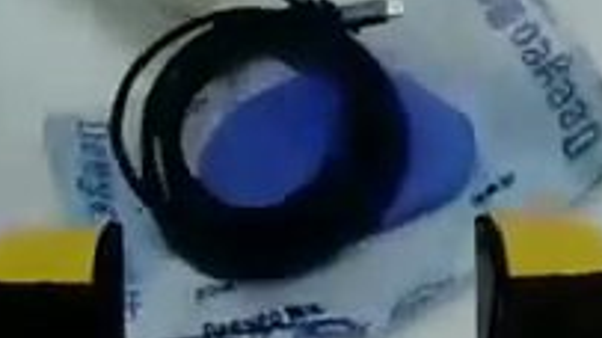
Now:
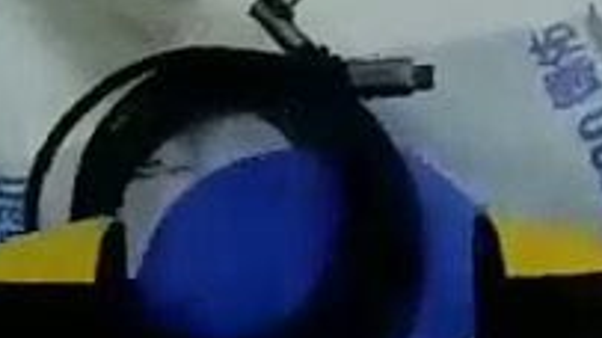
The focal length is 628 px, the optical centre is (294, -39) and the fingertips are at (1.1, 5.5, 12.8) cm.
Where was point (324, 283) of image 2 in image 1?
[336, 161]
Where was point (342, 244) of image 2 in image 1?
[346, 133]
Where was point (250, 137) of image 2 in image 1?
[271, 73]
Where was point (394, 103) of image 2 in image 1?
[375, 30]
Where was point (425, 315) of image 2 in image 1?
[413, 182]
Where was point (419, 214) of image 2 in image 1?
[403, 110]
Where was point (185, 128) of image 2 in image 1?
[222, 73]
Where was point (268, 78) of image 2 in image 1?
[281, 28]
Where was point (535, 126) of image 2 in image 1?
[479, 40]
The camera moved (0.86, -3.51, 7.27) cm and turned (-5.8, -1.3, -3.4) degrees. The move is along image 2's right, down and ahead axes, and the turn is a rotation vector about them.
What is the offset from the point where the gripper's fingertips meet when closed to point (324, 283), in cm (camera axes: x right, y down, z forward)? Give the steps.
Match in image 1: (336, 161)
Lens distortion: too large to triangulate
Estimated depth ≈ 14.9 cm
Right of the camera ≈ 0.8 cm
Down from the camera ≈ 8.4 cm
Offset = (right, down, depth) - fingertips = (0.8, 8.4, 14.9) - (1.1, 5.5, 12.8) = (-0.3, 2.9, 2.1) cm
Is that point where the fingertips would close? no
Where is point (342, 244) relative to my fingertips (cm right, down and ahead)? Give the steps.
Match in image 1: (346, 133)
Lens distortion: too large to triangulate
Estimated depth ≈ 15.5 cm
Right of the camera ≈ 1.3 cm
Down from the camera ≈ 7.6 cm
Offset = (right, down, depth) - fingertips = (1.3, 7.6, 15.5) - (1.1, 5.5, 12.8) = (0.2, 2.1, 2.7) cm
Is that point where the fingertips would close? no
